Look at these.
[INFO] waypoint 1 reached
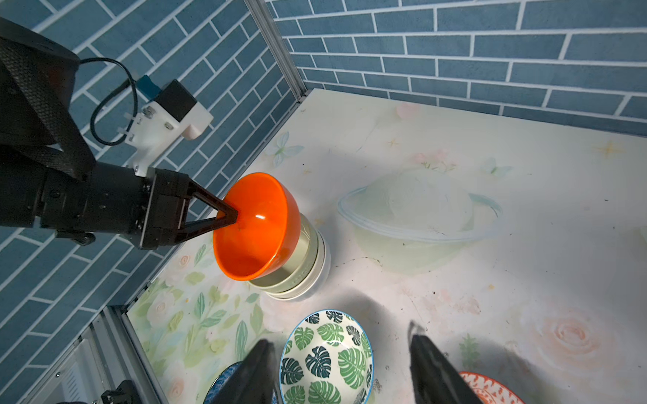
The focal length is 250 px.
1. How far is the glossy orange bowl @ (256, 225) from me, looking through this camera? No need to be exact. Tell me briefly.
324 mm from the camera.
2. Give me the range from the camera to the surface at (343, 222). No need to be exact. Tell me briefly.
Estimated at 464 mm.
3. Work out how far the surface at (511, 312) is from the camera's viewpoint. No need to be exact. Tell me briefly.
302 mm or so.
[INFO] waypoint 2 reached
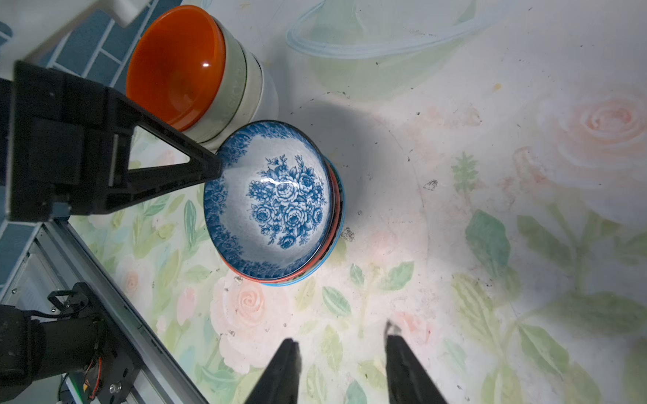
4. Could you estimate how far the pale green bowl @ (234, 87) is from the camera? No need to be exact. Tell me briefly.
I'd estimate 233 mm.
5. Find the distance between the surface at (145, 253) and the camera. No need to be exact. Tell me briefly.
375 mm from the camera.
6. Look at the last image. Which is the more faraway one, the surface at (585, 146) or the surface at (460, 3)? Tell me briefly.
the surface at (460, 3)
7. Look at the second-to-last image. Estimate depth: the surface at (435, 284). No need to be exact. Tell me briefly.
About 351 mm from the camera.
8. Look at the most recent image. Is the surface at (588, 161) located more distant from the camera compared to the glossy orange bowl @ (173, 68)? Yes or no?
no
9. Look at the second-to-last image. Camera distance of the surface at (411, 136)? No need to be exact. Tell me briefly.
Its depth is about 510 mm.
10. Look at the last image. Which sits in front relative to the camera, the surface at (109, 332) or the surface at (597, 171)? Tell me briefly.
the surface at (597, 171)
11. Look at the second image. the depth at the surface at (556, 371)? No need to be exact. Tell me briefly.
Depth: 169 mm.
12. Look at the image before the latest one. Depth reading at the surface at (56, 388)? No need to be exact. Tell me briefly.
509 mm, roughly.
